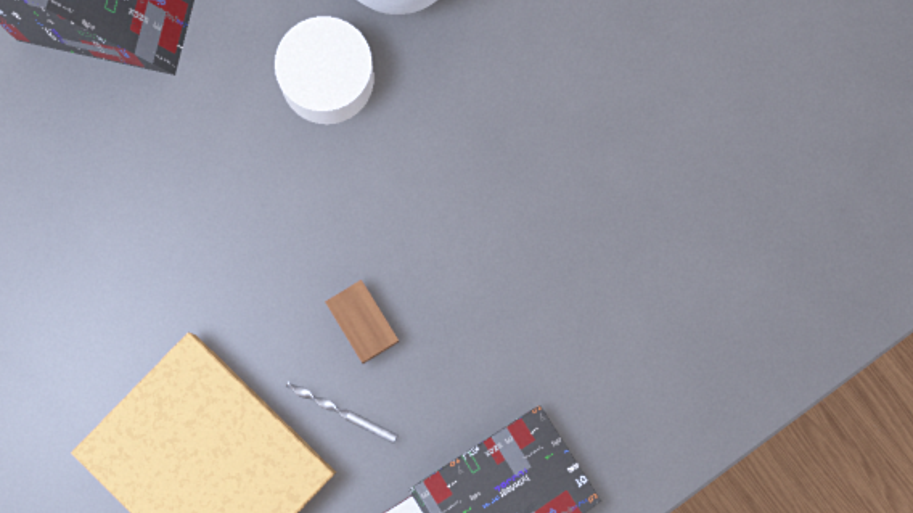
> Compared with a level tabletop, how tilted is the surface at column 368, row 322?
about 0 deg
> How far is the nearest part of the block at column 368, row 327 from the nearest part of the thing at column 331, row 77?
about 9 cm
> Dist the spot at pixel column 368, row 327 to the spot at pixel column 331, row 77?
about 13 cm
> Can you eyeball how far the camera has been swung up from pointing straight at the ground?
about 8 deg
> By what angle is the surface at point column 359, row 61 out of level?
about 0 deg
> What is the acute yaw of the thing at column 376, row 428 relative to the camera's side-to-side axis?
about 26 deg
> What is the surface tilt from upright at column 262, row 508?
about 90 deg
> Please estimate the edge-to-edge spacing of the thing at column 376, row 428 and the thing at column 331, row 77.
about 14 cm
